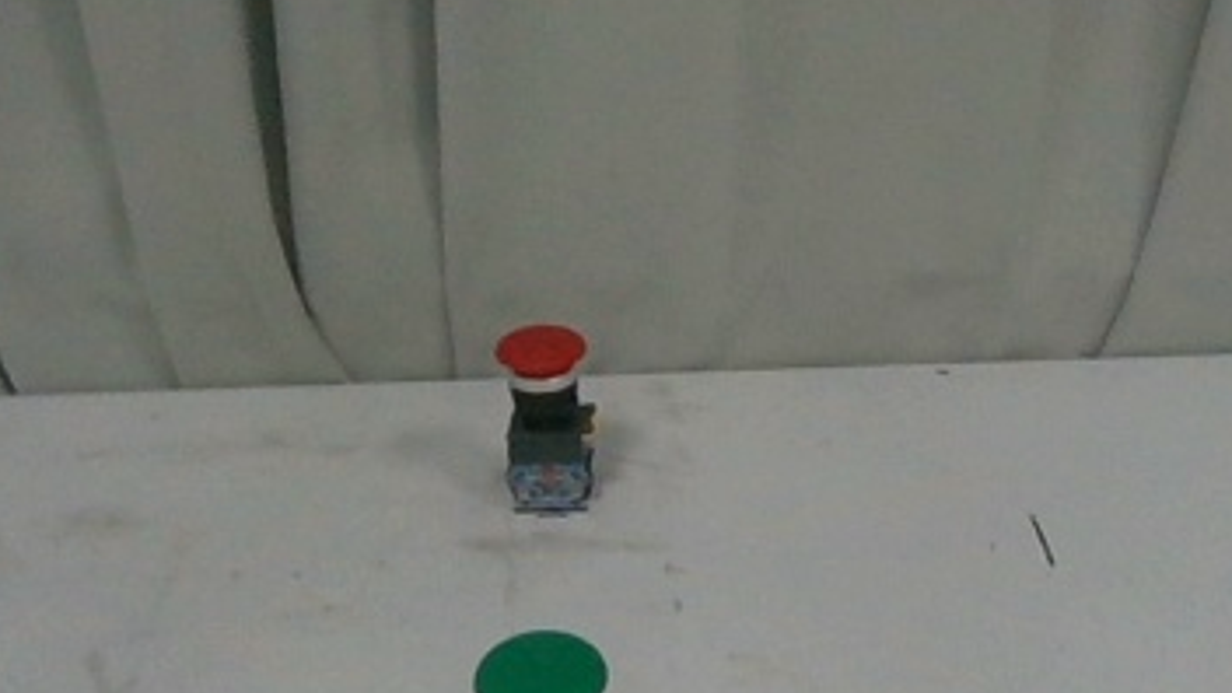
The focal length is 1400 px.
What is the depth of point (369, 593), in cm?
56.5
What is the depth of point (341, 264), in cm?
66.6
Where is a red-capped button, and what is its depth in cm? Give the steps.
Pixel: (537, 351)
Edge pixels: (495, 353), (586, 353)
Size in pixels = 586 - 495 = 91 px
Physical size ≈ 3.8 cm
Distance from the camera = focal length · physical size / size in pixels = 1400 · 3.8 / 91 = 58.5 cm
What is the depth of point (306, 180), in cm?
63.6
